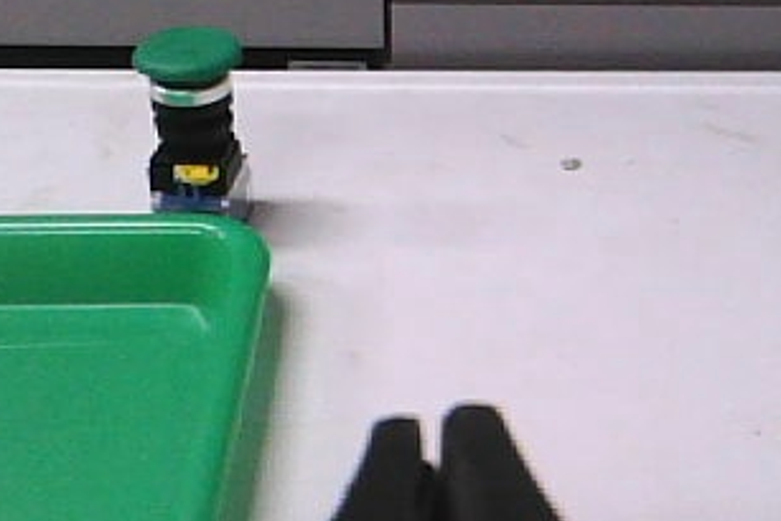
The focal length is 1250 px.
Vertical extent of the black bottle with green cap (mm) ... 75
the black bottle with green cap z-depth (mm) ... 452
